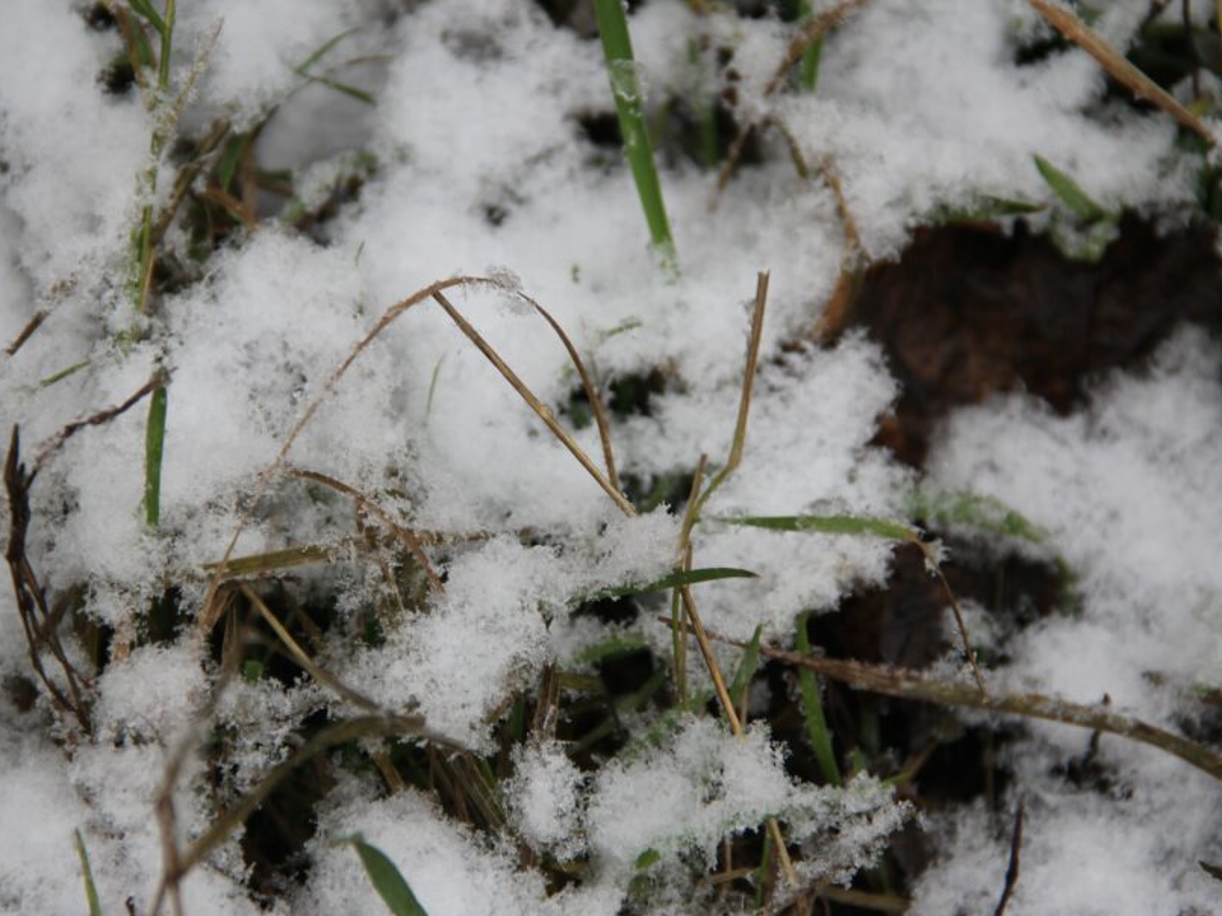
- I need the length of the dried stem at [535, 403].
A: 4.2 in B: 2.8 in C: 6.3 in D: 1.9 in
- D
